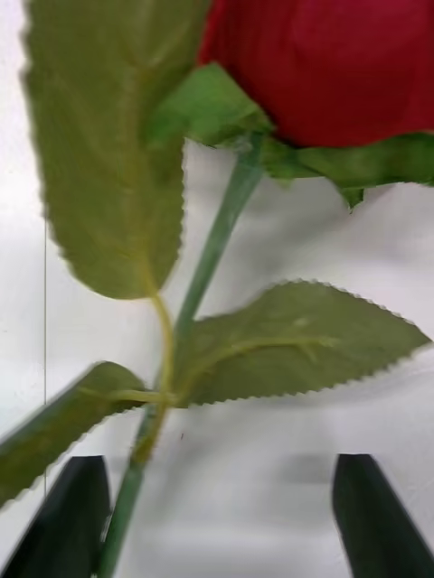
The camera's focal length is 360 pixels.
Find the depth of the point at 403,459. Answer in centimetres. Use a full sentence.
Seen from the camera, the point at 403,459 lies at a depth of 10.8 cm.

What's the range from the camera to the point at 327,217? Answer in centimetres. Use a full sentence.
The camera depth at the point at 327,217 is 11.5 cm.

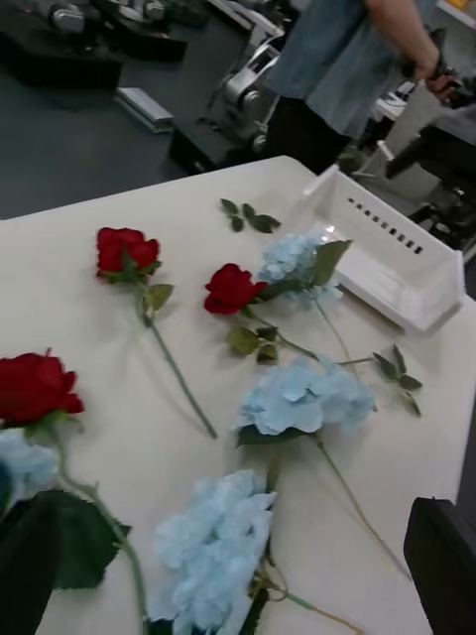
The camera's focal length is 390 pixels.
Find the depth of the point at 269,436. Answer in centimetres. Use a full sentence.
Seen from the camera, the point at 269,436 lies at a depth of 42.5 cm.

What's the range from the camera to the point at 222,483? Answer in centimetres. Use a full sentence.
The camera depth at the point at 222,483 is 36.5 cm.

